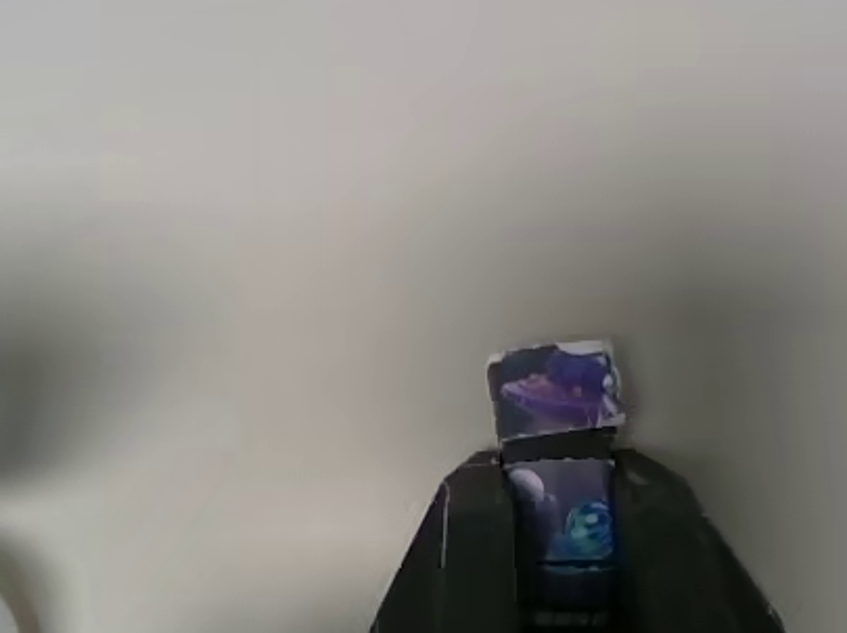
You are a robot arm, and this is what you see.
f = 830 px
[request] Estimate the small purple block seen at (557, 395)'s real width, not how big it looks in the image. Give it in mm.
[reply] 17 mm
[request] Find the distance between the small purple block seen at (557, 395) and the camera. Give it in mm.
[reply] 107 mm
